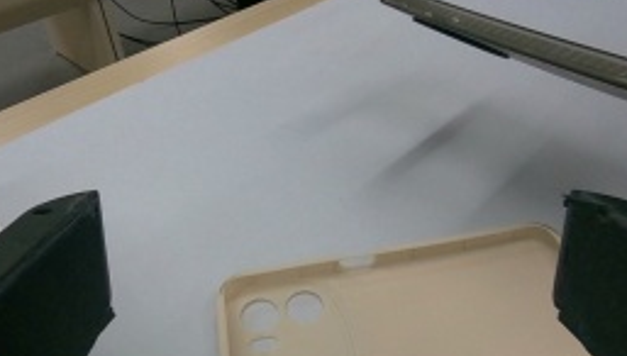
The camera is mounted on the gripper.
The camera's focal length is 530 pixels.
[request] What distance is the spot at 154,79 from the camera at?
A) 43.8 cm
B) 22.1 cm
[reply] A) 43.8 cm
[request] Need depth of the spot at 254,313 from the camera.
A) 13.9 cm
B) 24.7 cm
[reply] B) 24.7 cm
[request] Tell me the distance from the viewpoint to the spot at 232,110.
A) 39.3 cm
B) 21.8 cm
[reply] A) 39.3 cm
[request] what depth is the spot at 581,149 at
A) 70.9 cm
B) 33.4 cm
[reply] B) 33.4 cm
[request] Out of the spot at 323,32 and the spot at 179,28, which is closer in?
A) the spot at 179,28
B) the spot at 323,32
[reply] B) the spot at 323,32
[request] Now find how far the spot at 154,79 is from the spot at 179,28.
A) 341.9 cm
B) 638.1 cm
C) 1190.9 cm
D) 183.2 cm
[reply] D) 183.2 cm
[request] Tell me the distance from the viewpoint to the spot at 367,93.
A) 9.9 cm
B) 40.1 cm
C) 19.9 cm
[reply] B) 40.1 cm
